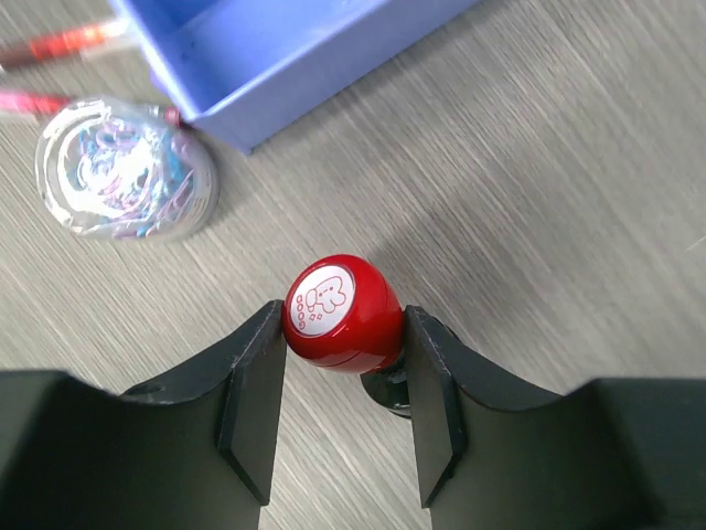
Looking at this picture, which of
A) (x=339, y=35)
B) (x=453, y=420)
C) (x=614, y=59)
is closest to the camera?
(x=453, y=420)

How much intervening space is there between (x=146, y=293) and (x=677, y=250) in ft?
0.903

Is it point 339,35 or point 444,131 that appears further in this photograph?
point 444,131

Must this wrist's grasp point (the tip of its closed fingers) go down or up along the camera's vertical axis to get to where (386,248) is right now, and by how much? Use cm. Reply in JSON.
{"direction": "up", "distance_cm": 2.6}

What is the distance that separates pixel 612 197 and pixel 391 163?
0.373 feet

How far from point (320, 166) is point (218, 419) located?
6.47 inches

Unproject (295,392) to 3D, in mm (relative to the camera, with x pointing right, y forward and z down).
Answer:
(-31, 227, 67)

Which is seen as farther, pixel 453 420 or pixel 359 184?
pixel 359 184

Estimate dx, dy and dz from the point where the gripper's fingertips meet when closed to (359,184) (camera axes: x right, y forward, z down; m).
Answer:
(0.005, 0.071, -0.058)

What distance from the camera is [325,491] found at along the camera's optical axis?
229mm

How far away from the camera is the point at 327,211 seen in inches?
8.73

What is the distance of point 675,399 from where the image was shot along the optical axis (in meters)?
0.033

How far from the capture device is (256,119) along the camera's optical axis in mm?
181

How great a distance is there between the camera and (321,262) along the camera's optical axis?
0.456 ft

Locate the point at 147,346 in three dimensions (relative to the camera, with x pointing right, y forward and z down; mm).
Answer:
(-110, 228, 43)

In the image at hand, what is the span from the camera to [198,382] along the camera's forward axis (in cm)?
8.1

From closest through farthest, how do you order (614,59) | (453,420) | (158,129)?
1. (453,420)
2. (158,129)
3. (614,59)

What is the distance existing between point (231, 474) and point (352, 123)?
0.585 ft

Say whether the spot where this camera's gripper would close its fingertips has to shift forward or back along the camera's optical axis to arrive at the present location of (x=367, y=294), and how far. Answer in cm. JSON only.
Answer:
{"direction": "back", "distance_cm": 1.8}

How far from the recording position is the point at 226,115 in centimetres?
15.9

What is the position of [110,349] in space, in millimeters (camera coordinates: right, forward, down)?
(-130, 229, 45)

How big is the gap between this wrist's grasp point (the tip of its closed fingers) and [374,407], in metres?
0.096

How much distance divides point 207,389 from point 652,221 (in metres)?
0.230

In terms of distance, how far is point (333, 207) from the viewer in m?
0.222

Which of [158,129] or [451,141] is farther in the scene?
[451,141]

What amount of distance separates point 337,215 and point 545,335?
123mm

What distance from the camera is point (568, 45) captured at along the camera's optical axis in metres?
0.214
